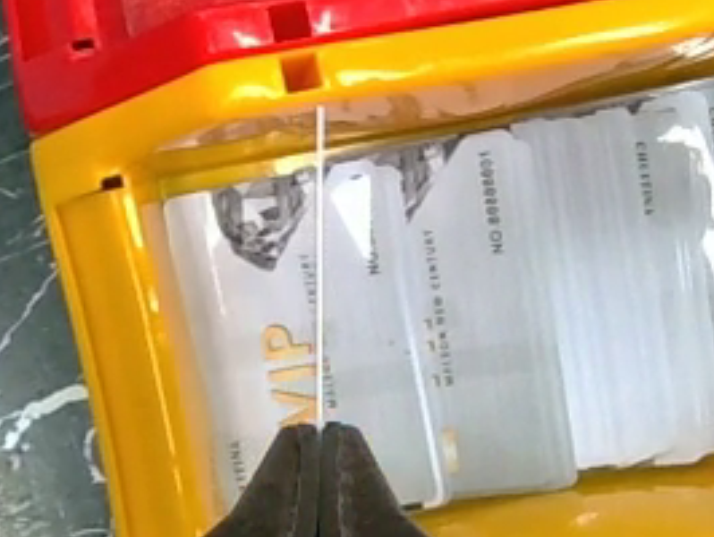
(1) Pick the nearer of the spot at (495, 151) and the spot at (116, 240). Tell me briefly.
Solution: The spot at (116, 240), by the look of it.
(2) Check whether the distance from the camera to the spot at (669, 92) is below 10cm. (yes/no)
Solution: no
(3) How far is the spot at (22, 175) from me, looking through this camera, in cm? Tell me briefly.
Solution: 26cm.
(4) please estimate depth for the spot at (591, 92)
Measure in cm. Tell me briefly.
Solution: Around 26cm.
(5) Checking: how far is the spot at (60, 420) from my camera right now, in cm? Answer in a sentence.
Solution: The camera is 26cm from the spot at (60, 420).
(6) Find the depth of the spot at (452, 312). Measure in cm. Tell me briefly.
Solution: 26cm from the camera.
